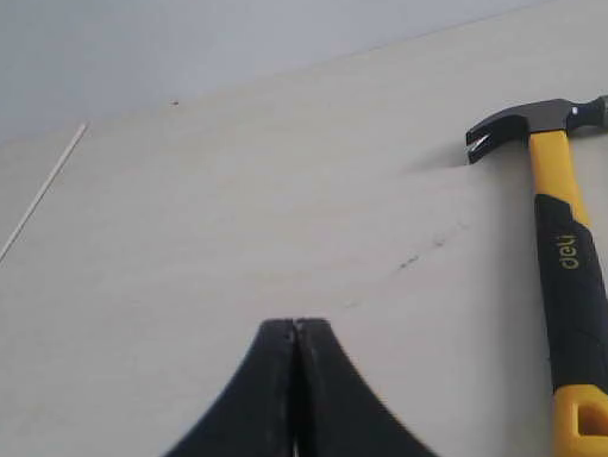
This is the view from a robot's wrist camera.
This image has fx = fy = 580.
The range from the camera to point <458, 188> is 429mm.
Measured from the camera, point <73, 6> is 630mm away.
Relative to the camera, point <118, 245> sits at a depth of 504mm.
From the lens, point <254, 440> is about 75mm away.
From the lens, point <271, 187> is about 504mm away.
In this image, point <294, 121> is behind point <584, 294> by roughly 290mm.
